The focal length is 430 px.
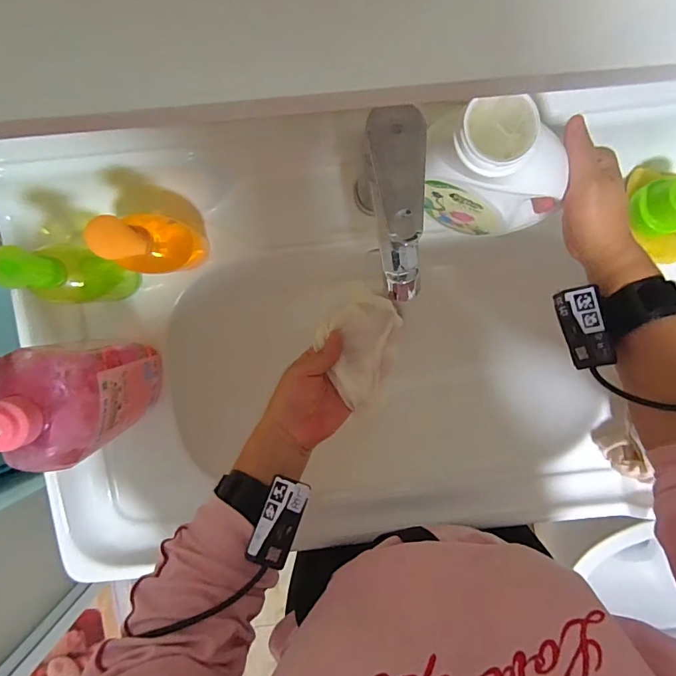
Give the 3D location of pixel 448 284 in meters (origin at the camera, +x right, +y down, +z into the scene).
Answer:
(0.161, -0.076, 0.615)

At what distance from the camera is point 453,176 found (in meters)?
0.366

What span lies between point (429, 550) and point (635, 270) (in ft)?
0.975

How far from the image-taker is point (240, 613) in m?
0.344

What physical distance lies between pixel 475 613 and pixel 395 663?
2.77 inches

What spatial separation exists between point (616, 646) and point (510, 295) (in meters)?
0.438

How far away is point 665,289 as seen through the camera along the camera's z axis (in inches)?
13.71

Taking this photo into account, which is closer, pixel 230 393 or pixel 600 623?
pixel 600 623

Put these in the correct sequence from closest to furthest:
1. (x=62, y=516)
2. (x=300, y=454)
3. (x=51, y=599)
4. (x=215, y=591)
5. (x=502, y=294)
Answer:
(x=215, y=591), (x=300, y=454), (x=62, y=516), (x=502, y=294), (x=51, y=599)

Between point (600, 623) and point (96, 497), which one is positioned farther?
point (96, 497)

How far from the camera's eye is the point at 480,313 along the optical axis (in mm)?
612

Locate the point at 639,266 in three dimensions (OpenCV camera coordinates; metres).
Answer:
(0.251, -0.058, 0.349)

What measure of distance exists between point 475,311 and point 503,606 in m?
0.398

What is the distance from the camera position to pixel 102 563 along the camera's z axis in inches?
20.16

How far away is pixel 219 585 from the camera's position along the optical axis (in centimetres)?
34.4

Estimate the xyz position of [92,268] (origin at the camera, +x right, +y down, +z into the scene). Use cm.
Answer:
(-25.7, -7.3, 47.6)

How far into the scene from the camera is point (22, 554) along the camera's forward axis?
0.865 metres

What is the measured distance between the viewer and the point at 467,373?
634 mm

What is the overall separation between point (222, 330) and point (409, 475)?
345 millimetres

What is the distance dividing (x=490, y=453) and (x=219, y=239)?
1.561 ft

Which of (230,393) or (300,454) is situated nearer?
(300,454)

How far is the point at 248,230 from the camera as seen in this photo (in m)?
0.517

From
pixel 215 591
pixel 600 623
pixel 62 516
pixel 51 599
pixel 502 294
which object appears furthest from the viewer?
pixel 51 599
